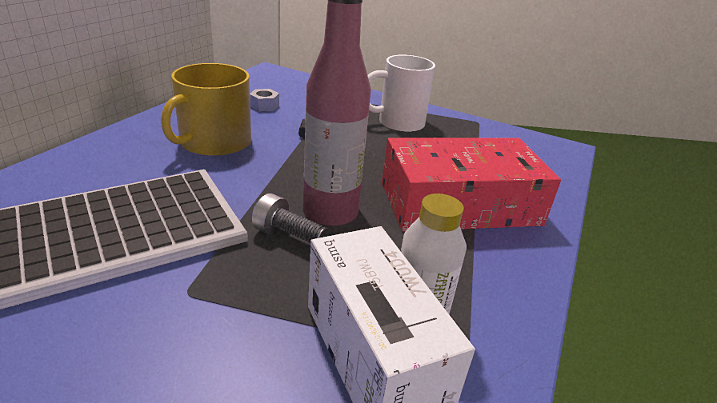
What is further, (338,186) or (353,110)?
(338,186)

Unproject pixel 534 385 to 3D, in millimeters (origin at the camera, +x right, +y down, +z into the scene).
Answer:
(130, 136, 362)

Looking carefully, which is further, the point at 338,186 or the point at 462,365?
the point at 338,186

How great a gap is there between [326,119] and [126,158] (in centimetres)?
28.5

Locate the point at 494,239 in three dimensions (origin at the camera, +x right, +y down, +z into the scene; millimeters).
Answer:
(142, 40, 512)

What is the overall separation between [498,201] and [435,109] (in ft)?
1.084

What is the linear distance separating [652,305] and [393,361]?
189.5cm

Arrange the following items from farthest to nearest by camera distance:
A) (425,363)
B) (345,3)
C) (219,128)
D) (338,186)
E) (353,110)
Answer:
(219,128) > (338,186) > (353,110) > (345,3) > (425,363)

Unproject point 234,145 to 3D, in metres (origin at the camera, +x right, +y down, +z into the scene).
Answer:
(-0.156, -0.071, 0.614)

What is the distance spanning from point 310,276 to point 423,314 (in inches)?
4.22

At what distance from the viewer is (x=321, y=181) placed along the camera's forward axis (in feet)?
1.571

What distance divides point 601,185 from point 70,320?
8.674ft

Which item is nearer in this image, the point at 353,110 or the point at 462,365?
the point at 462,365

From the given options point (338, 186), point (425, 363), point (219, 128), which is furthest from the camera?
point (219, 128)

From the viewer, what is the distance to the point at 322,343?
37.8 cm

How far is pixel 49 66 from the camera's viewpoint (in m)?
0.690

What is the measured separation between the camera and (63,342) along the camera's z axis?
358 mm

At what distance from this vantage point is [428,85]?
2.266 ft

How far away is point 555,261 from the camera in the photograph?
49.0cm

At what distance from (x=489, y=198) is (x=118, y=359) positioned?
360mm

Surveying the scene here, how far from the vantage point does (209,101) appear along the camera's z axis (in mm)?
570

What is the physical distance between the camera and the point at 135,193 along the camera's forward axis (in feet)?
1.618

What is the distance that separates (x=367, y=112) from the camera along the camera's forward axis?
1.507 feet
